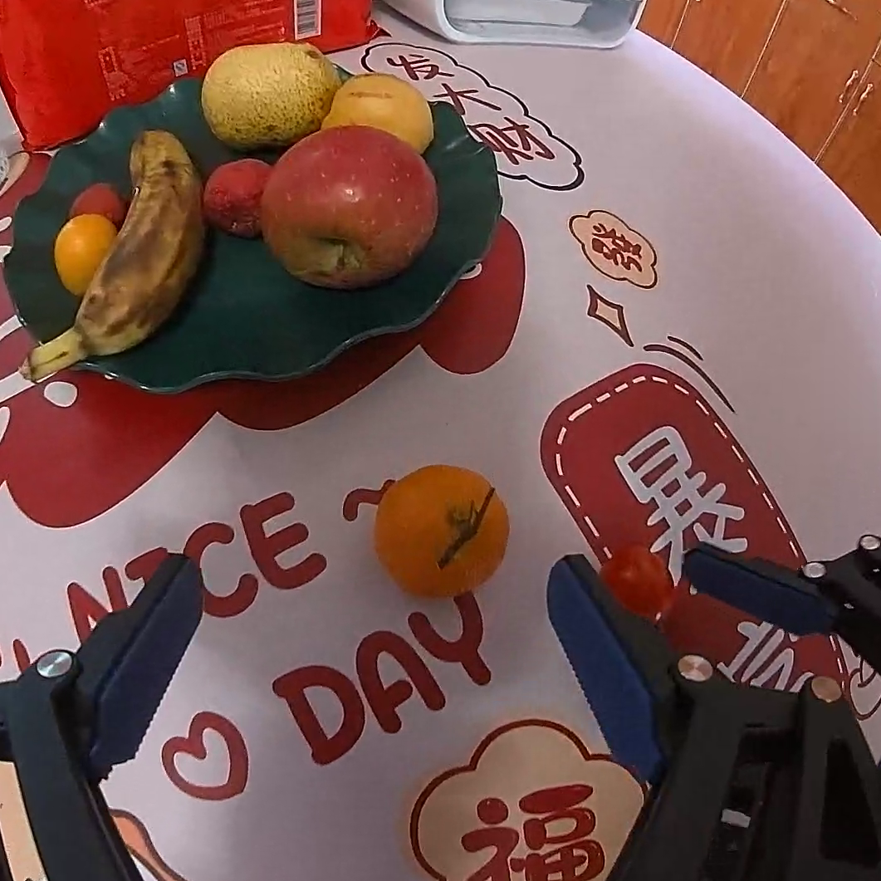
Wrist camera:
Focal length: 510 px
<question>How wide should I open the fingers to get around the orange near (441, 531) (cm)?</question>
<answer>3.9</answer>
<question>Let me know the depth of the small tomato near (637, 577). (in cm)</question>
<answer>14.0</answer>
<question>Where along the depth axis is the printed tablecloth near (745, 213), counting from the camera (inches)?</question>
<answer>10.4</answer>
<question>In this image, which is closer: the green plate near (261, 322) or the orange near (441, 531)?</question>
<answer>orange</answer>
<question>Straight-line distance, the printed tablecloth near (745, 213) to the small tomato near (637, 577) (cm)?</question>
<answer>29.7</answer>
